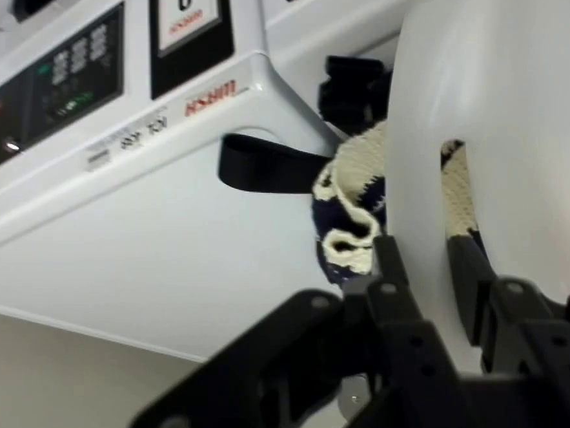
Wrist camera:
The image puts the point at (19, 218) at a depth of 643mm.
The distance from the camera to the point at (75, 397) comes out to 999mm.
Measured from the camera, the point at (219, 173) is 490mm away.
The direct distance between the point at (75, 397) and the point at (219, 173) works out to 741mm.
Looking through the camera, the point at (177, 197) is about 595mm away.
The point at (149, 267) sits 768mm from the camera.
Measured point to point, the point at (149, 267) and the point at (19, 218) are 193mm apart.
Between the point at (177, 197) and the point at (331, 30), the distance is 305mm.
